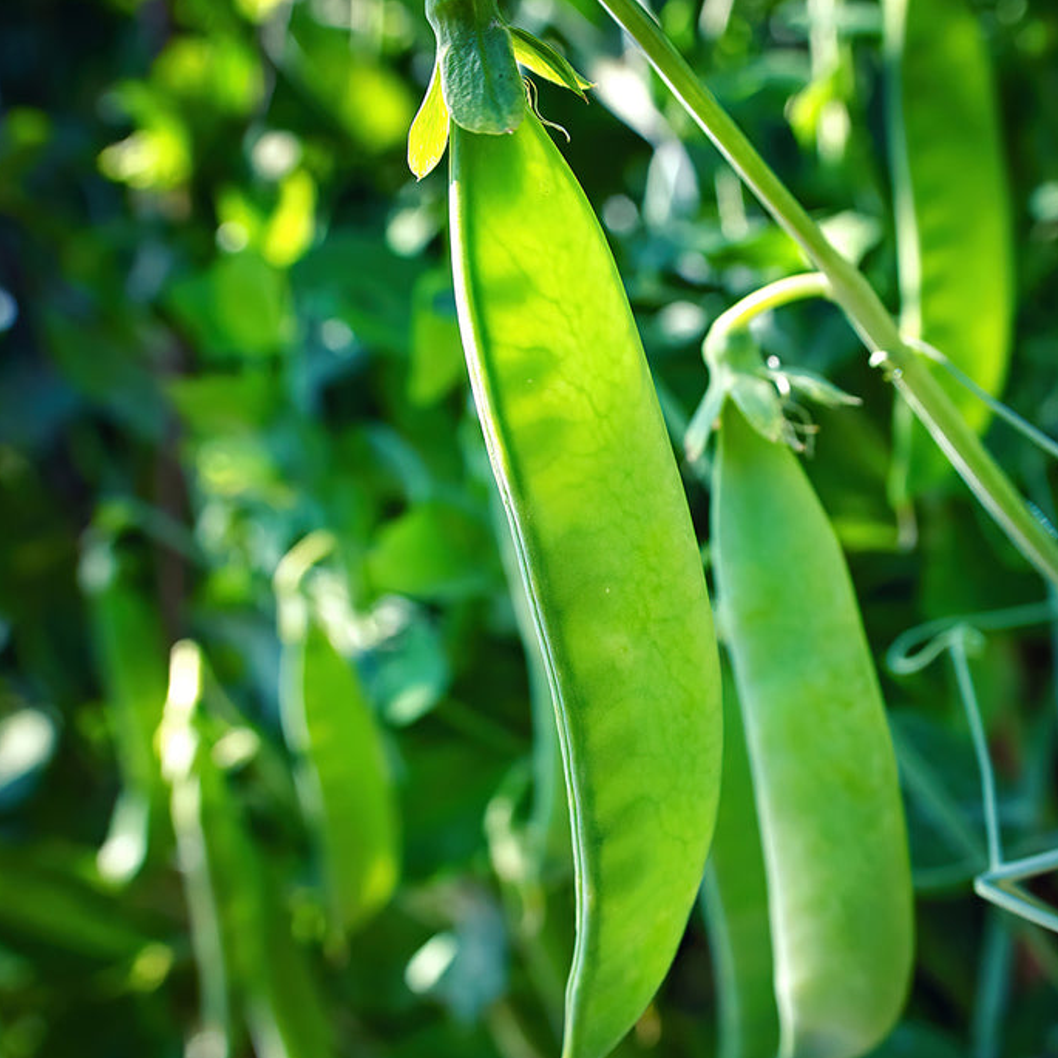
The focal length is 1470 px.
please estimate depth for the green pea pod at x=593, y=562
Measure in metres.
Its depth is about 0.115 metres.

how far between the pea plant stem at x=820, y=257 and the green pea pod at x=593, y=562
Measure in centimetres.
Around 3.4 centimetres.

